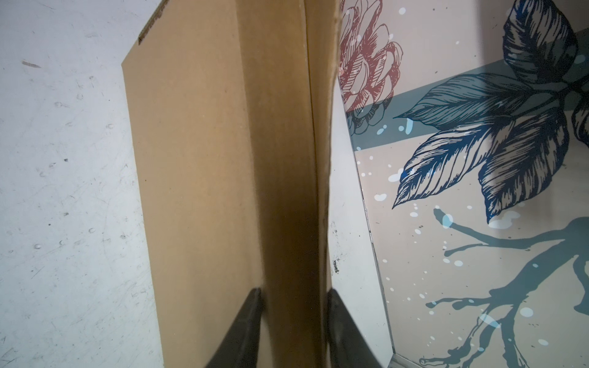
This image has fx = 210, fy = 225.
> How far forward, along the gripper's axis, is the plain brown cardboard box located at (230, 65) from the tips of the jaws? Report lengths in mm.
Looks like 42 mm.
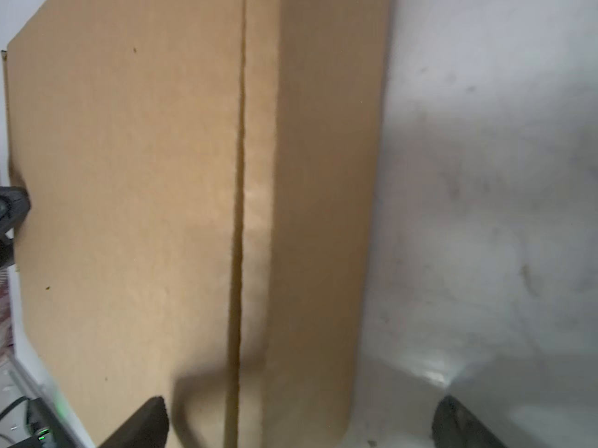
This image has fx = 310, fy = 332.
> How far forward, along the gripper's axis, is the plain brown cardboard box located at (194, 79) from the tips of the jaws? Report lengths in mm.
Looks like 30 mm.
